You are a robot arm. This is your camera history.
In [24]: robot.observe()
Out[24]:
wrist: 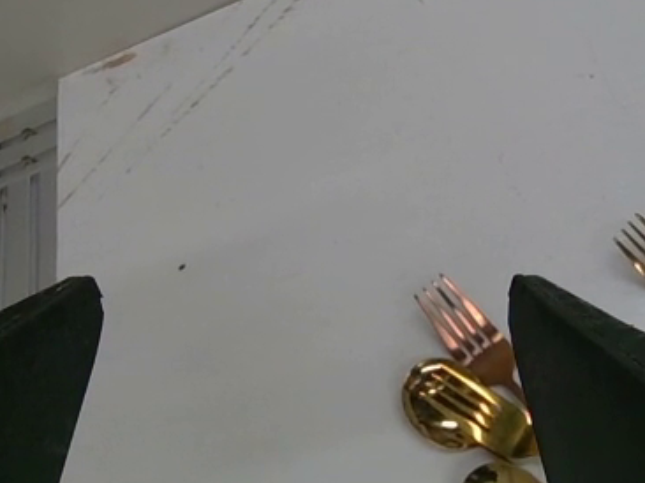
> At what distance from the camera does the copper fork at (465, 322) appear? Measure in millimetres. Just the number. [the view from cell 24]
363
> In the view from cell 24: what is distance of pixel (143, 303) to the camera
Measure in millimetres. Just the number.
444
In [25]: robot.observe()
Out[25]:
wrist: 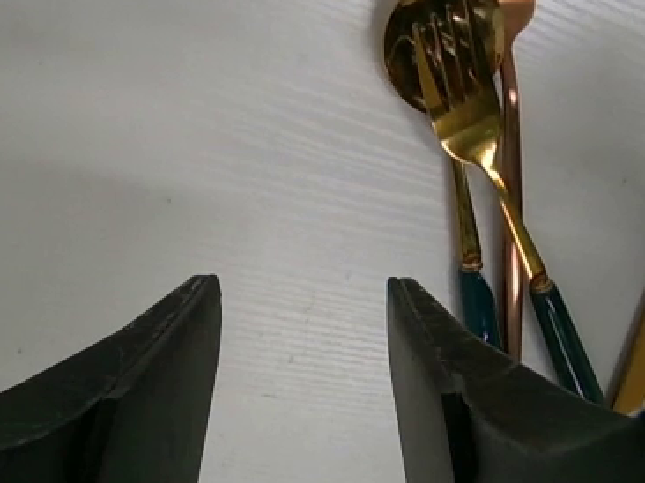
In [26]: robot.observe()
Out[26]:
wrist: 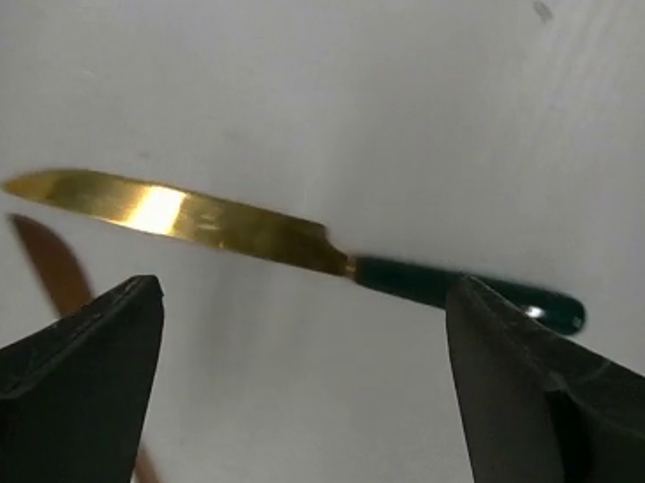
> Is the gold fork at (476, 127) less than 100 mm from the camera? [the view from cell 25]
nope
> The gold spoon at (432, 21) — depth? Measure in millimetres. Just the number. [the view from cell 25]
208
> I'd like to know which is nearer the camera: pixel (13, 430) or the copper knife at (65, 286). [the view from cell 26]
pixel (13, 430)
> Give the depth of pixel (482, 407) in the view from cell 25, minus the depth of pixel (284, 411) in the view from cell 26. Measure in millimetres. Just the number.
-179
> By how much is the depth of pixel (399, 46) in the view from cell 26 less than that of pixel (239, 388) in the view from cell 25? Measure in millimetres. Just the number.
40
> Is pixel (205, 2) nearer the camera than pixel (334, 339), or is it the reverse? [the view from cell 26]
pixel (205, 2)
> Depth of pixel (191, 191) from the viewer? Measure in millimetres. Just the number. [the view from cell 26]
227
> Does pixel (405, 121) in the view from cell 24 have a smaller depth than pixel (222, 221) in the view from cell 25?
nope
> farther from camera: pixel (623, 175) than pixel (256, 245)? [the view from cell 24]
nope
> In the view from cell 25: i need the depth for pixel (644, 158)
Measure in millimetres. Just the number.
253
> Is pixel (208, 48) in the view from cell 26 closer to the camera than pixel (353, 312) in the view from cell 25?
yep
